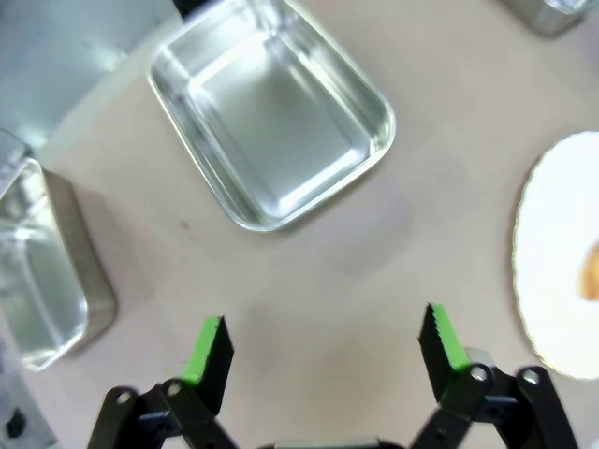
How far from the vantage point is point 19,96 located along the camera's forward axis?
1537mm

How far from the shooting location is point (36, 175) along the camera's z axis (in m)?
0.270

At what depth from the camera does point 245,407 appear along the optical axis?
256mm

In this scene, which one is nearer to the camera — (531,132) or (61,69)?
(531,132)

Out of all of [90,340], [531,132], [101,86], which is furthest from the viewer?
[101,86]

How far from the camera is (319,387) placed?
0.249 meters

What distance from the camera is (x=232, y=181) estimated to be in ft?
0.866

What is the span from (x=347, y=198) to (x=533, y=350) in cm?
20.6

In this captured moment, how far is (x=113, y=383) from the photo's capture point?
0.275m

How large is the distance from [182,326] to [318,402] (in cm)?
12.9

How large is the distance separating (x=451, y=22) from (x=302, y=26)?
5.91 inches

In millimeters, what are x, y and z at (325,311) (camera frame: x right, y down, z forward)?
(20, 63, 254)

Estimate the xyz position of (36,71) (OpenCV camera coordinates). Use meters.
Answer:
(-1.685, -1.015, 1.533)

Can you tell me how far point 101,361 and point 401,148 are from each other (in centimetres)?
33.9

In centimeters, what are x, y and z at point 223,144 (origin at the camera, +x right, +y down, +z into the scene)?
(-6.4, -7.2, 27.5)

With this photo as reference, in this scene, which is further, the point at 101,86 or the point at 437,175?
the point at 101,86

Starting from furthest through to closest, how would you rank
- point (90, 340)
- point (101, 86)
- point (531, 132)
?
point (101, 86) > point (90, 340) > point (531, 132)

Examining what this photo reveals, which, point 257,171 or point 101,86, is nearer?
point 257,171

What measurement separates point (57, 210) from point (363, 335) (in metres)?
0.283

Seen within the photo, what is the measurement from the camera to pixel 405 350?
24.3 centimetres

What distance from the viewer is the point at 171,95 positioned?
249 millimetres

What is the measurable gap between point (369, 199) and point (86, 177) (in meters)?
0.277

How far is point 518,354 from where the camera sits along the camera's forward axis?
8.93 inches
